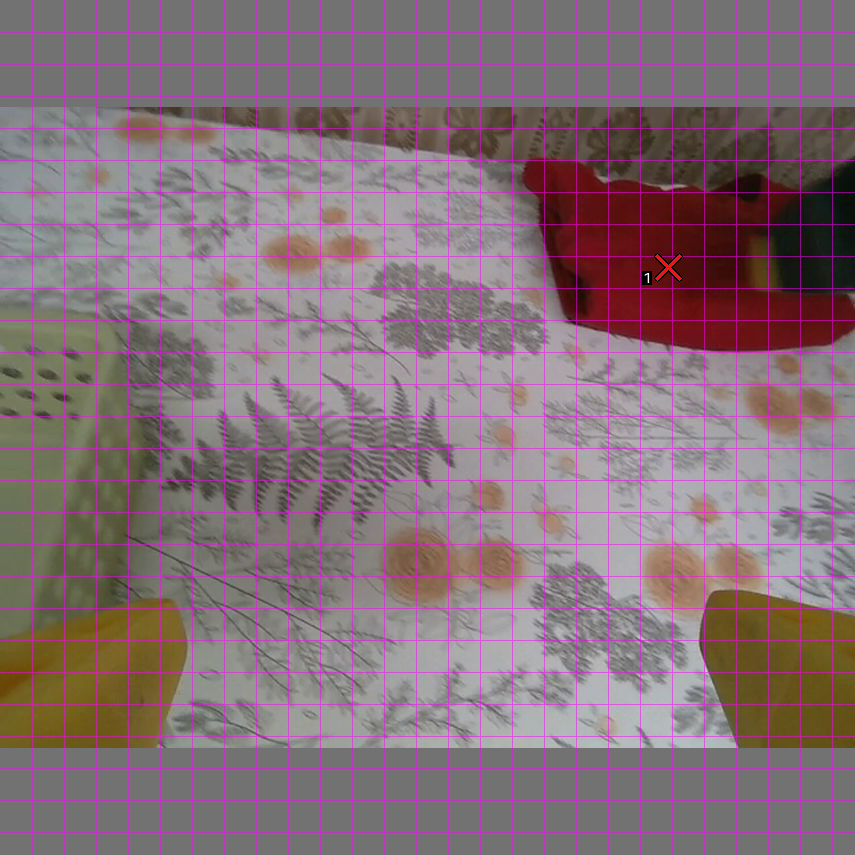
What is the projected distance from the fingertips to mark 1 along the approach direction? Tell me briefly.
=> Something like 32.7cm.
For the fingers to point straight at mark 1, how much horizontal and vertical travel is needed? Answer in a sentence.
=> Move 17.2cm to the right and 1.2cm up.
